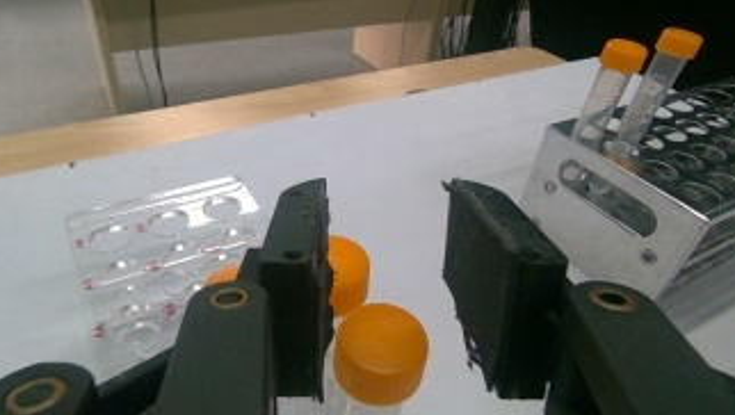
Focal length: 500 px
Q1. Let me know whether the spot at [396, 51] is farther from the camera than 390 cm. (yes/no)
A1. no

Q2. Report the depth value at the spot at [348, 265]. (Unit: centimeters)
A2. 11.8 cm or so.

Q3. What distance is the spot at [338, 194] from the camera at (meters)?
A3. The depth is 0.354 m.

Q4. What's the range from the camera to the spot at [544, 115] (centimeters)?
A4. Depth: 48.8 cm.

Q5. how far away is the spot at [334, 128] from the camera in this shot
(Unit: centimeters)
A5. About 42.9 cm from the camera.

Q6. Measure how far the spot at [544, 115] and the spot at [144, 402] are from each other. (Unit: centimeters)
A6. 48.3 cm or so.

